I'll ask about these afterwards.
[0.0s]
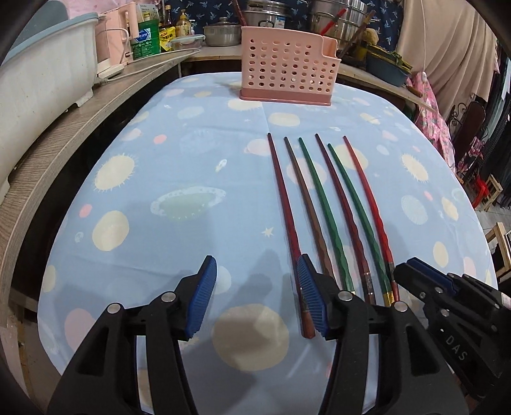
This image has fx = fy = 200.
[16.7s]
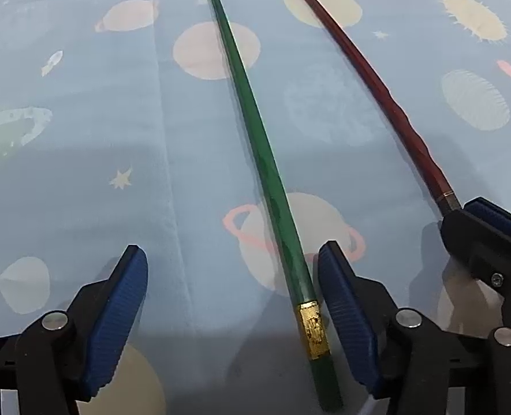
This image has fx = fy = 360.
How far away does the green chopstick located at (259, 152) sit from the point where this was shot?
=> About 5.7 inches
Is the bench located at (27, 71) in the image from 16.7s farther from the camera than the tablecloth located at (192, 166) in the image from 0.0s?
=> No
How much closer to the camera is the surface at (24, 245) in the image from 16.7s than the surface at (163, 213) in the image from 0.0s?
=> 2.0 inches
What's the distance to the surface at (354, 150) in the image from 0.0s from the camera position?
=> About 9.9 inches
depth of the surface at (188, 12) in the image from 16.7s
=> About 7.4 inches
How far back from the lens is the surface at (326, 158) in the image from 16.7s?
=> About 5.9 inches
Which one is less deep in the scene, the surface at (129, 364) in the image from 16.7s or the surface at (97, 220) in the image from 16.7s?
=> The surface at (129, 364) in the image from 16.7s
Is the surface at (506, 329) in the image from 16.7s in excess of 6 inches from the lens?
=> No
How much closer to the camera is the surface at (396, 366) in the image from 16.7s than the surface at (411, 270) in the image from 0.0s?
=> 1.7 inches
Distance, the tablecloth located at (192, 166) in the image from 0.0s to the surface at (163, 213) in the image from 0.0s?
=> About 2.6 inches
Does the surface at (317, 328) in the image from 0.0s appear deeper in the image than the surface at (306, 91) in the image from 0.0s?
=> No
